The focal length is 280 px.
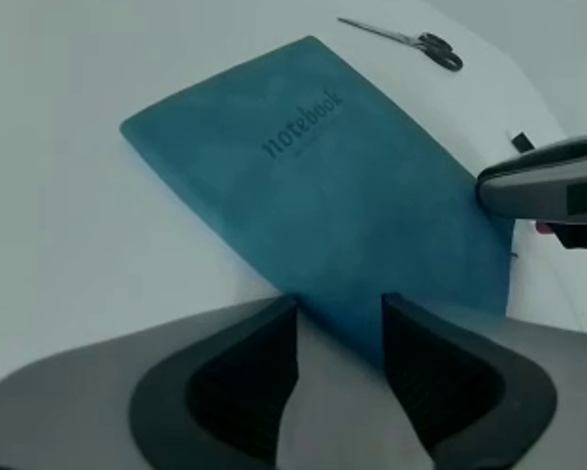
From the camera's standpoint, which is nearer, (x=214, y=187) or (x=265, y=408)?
(x=265, y=408)

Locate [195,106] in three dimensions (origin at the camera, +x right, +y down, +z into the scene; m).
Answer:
(-0.052, -0.063, 0.134)

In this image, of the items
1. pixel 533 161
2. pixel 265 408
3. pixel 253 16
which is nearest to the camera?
pixel 265 408

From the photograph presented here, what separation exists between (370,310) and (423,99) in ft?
0.684

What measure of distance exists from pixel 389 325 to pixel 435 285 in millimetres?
46

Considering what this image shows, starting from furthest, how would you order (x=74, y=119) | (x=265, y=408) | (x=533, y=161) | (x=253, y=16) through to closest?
(x=253, y=16) → (x=533, y=161) → (x=74, y=119) → (x=265, y=408)

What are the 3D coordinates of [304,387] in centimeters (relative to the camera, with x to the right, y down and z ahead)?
(0.3, 6.1, 11.3)

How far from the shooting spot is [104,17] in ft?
0.453

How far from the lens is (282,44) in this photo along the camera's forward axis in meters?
0.185

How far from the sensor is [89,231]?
0.356 ft

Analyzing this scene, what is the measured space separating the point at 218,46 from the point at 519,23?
0.885 m

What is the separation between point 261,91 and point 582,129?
64.32 inches

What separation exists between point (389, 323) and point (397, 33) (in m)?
0.325

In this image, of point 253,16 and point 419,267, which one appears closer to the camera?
point 419,267

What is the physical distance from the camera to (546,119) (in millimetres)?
377

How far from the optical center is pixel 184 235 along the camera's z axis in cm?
12.2

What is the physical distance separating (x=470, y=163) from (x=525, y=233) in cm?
8.2

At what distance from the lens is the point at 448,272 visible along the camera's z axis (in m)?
0.136

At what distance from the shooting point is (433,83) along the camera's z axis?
0.246 metres

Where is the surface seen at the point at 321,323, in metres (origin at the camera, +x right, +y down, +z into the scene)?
(0.012, 0.040, 0.130)

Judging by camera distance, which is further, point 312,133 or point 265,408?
point 312,133

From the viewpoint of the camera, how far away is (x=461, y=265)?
138 millimetres

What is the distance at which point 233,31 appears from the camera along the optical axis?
0.566 ft
